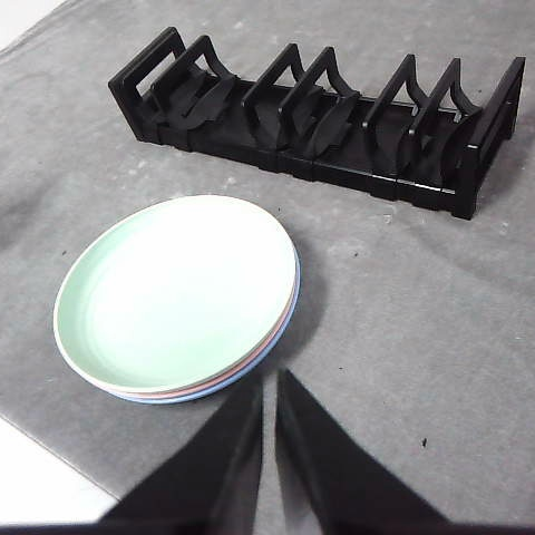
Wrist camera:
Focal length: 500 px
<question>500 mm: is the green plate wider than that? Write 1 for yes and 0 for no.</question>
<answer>0</answer>
